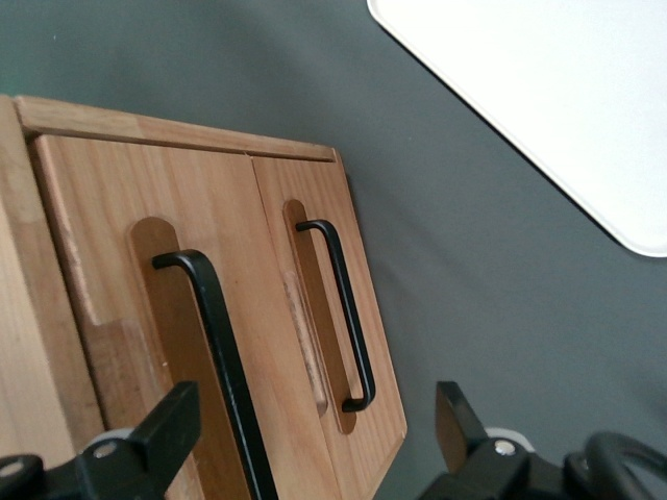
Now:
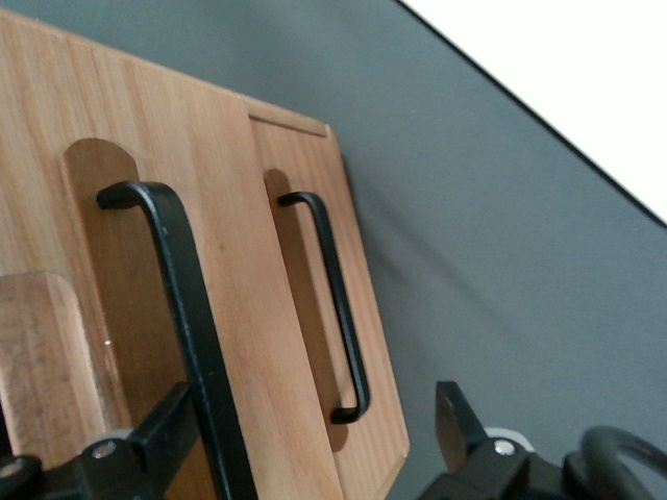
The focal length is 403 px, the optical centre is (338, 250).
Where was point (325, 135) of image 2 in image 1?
[332, 160]
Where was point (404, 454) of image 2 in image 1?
[403, 435]
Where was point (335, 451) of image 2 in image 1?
[346, 434]
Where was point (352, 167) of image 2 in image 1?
[356, 186]
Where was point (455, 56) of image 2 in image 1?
[447, 93]
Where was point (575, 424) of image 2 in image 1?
[548, 409]
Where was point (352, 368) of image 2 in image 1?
[360, 366]
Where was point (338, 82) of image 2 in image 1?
[343, 111]
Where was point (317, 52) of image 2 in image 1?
[324, 83]
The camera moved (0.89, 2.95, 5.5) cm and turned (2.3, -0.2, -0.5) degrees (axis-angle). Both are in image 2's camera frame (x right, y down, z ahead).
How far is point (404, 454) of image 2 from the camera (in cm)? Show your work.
Match in image 1: (403, 435)
Lens distortion: small
Without the rotation = (403, 435) rotated by (-2.3, 0.2, 0.5) degrees = (404, 456)
Parallax in y = 456 − 454 = 2 px, too small to triangulate
Depth ≈ 39.7 cm
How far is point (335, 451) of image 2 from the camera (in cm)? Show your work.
Match in image 1: (346, 434)
Lens distortion: small
Without the rotation = (346, 434) rotated by (-2.3, 0.2, 0.5) degrees = (346, 454)
Parallax in x = 346 − 335 = 11 px
Pixels from centre = 346 − 338 = 8 px
Depth = (focal length × move right − pixels from centre × move ahead) ÷ parallax = (403 × 0.89 − 8 × 5.5) ÷ 11 = (358.67 − 44) ÷ 11 = 314.67 ÷ 11 = 28.6 cm
